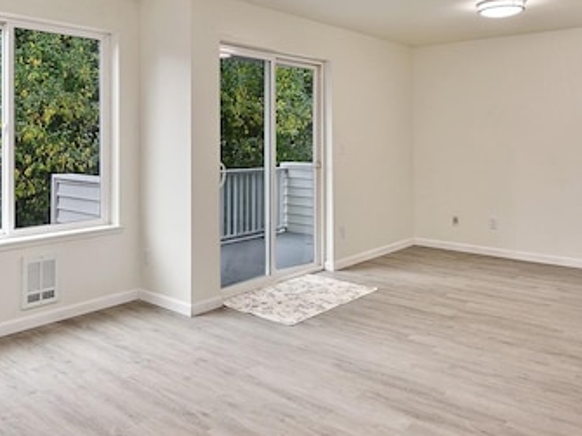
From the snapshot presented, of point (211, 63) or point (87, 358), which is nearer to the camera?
point (87, 358)

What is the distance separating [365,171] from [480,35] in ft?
6.31

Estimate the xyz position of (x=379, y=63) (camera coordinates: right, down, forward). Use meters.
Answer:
(0.98, -1.74, 6.25)

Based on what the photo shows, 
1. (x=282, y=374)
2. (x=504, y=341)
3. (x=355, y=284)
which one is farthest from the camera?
(x=355, y=284)

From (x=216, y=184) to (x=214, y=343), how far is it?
1.25m

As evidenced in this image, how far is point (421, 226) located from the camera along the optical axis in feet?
23.3

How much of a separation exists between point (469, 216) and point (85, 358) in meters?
4.74

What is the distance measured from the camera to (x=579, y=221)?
5.92 metres

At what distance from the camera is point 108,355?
11.3ft

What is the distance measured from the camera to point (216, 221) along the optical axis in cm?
436

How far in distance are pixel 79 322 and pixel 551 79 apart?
5124mm

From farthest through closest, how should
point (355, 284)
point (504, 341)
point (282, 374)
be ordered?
1. point (355, 284)
2. point (504, 341)
3. point (282, 374)

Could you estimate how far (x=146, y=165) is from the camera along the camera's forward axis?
4432mm

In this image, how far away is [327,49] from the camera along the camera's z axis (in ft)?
17.8

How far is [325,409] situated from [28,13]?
3.16 metres

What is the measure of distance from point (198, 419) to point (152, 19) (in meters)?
3.03

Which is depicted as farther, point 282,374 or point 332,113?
point 332,113

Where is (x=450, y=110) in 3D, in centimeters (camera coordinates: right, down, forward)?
(187, -128, 668)

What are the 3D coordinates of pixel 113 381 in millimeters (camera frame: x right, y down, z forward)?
(-978, 889, 3096)

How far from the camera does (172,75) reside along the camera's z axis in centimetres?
415

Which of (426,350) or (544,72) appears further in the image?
(544,72)

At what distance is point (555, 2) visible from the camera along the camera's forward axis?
4.64m

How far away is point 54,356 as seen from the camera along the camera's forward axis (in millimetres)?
3399
